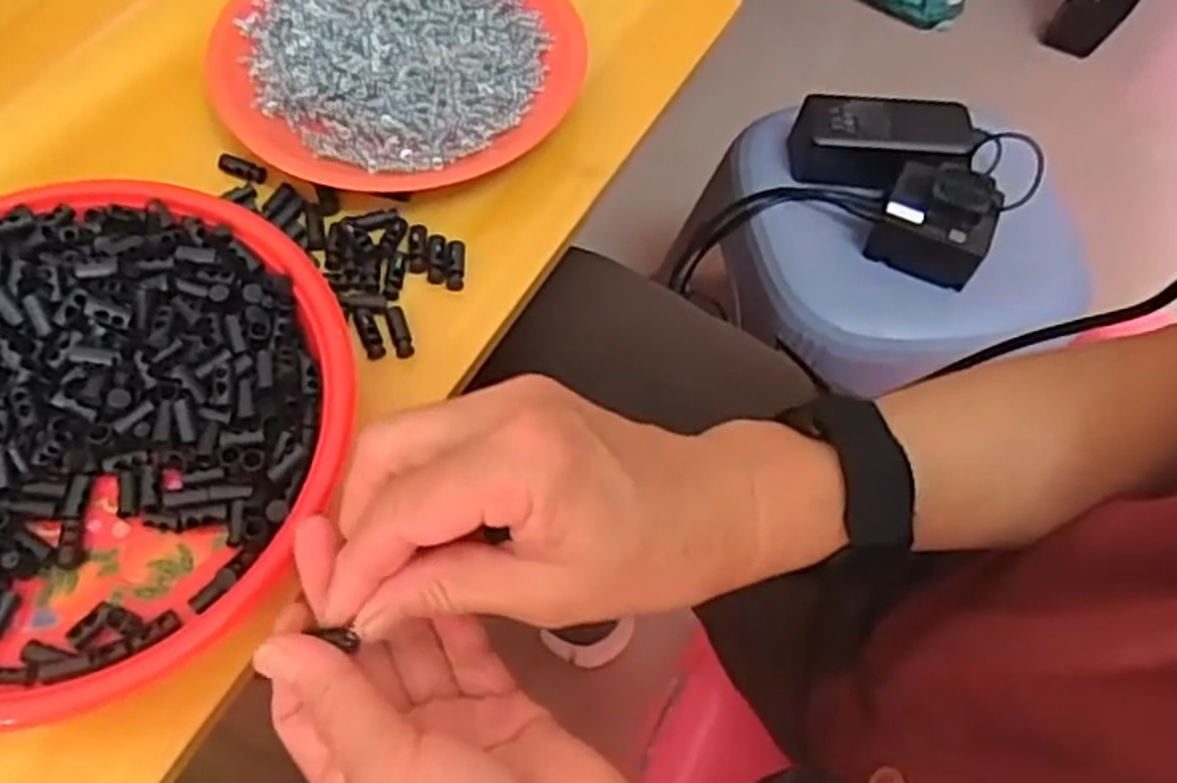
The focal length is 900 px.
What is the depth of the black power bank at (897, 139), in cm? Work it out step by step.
Edge pixels: (789, 132), (981, 142)
True size ≈ 15.4 cm
Size in pixels = √((981 − 789)² + (142 − 132)²) = 192 px
Depth = focal length × true size / size in pixels = 900 × 15.4 / 192 = 72.2 cm
